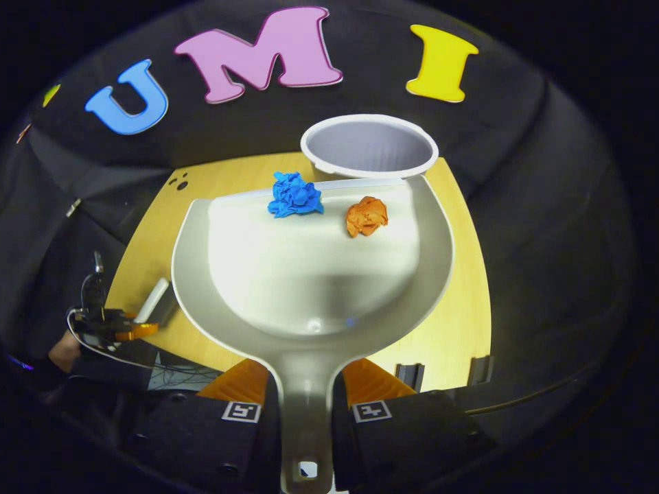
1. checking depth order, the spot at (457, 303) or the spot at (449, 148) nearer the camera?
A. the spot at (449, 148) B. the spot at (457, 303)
B
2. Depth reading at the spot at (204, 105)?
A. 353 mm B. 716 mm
A
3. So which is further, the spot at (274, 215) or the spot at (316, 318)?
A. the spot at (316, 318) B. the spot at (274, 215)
B
